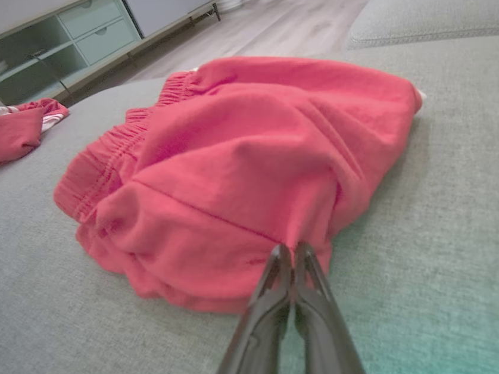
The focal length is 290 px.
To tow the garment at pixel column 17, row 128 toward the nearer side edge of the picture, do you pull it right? no
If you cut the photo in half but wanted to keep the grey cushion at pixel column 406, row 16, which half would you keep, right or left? right
